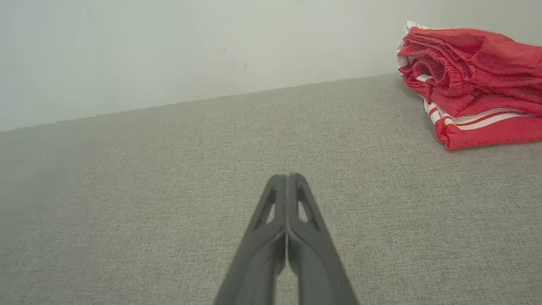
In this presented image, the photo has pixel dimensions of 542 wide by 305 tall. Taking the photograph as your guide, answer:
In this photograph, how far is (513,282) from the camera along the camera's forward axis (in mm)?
160

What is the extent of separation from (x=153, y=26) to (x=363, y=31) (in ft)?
1.277

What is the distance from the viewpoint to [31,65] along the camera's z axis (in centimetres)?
66.4

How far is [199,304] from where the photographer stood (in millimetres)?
192

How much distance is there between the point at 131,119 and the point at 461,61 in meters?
0.409

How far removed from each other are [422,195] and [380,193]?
3.1 centimetres

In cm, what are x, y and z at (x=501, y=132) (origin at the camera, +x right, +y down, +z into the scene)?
(20.1, -1.8, 25.2)

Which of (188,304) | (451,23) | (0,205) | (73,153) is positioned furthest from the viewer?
(451,23)

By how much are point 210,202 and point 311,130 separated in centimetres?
13.2

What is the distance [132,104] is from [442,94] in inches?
23.97

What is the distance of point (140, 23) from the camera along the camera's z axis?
1.985ft

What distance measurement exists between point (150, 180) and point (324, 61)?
0.424m

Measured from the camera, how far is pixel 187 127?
39.0cm

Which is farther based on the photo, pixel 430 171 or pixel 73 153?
pixel 73 153

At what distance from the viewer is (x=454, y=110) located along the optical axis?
0.275 meters

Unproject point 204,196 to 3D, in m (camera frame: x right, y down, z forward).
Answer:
(-0.057, 0.038, 0.269)

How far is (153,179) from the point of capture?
0.302m

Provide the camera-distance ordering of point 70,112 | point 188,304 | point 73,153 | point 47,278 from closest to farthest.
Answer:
point 188,304 → point 47,278 → point 73,153 → point 70,112

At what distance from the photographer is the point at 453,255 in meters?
0.182

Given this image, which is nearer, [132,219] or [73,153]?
[132,219]

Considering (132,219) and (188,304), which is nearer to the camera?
(188,304)

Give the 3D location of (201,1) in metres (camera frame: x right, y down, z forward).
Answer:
(-0.122, -0.267, 0.576)

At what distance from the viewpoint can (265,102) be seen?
1.379 feet
